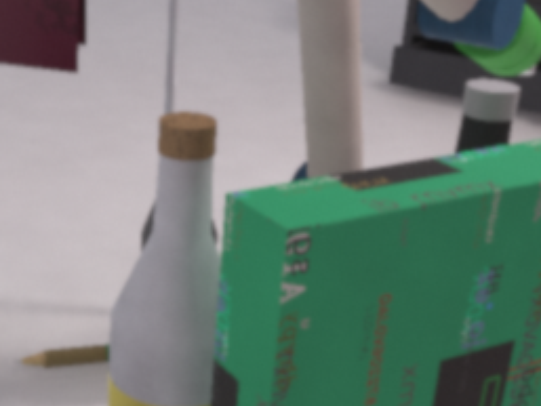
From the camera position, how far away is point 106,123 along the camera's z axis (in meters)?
1.503

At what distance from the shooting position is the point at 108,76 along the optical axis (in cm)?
174.6

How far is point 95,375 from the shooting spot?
0.851 m

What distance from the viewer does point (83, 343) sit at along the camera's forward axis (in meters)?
0.898

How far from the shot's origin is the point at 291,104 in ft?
5.447

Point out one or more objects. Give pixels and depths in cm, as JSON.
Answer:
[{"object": "box", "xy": [386, 396], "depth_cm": 53.1}]

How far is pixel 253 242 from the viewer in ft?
1.564
